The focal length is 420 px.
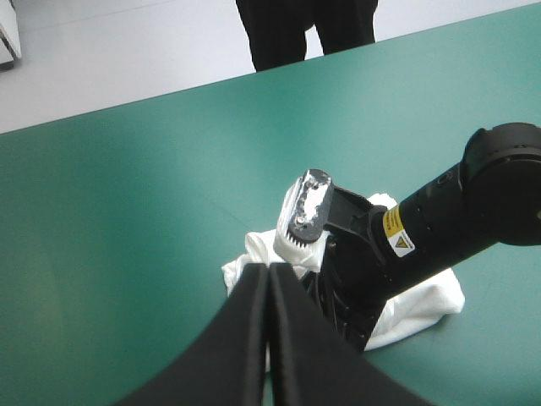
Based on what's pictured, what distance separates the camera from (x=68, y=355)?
454mm

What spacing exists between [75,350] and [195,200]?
22.2 centimetres

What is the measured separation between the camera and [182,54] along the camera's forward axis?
2135 millimetres

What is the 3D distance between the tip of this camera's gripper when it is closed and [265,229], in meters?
0.41

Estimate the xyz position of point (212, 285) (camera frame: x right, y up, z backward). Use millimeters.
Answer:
(-65, -122, -494)

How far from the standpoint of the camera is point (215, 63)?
2091 millimetres

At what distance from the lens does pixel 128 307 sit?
0.48m

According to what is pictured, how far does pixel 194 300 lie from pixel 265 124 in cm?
29.1

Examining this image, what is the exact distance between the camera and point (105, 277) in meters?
0.51

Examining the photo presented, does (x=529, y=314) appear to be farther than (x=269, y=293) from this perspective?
Yes

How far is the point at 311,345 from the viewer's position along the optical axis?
0.08 metres

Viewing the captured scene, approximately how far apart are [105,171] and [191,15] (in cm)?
195.5

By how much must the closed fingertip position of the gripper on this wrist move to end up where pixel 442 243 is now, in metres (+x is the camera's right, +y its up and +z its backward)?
(0.124, -0.012, -0.181)

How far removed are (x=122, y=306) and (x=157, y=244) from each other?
3.29 inches

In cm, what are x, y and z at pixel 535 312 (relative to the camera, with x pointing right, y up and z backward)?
(28.7, -14.0, -45.1)

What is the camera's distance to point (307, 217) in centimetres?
31.3

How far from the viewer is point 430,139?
61.3 cm

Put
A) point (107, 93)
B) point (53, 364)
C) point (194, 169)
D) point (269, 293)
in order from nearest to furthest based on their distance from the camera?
1. point (269, 293)
2. point (53, 364)
3. point (194, 169)
4. point (107, 93)

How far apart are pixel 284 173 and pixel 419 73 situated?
0.31 m

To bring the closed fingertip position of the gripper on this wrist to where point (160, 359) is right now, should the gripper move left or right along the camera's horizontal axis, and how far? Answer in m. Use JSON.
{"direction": "left", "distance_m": 0.115}

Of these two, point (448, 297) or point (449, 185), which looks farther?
point (448, 297)

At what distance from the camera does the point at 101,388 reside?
1.420 ft

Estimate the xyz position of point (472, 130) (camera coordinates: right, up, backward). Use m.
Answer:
(0.302, 0.076, -0.620)

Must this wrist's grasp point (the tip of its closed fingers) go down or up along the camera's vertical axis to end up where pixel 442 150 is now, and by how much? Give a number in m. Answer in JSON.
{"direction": "up", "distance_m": 0.077}

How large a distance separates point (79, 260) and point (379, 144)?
1.422ft

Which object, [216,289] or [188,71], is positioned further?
[188,71]

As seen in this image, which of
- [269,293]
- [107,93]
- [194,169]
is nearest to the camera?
[269,293]
